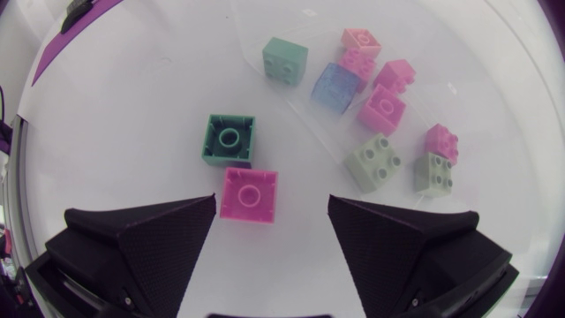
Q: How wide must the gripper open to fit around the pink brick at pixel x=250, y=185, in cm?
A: about 3.1 cm
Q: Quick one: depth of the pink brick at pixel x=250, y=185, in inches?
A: about 4.7 in
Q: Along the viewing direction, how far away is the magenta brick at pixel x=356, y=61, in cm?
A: about 15.9 cm
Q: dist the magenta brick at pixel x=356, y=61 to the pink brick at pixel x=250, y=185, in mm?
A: about 140 mm
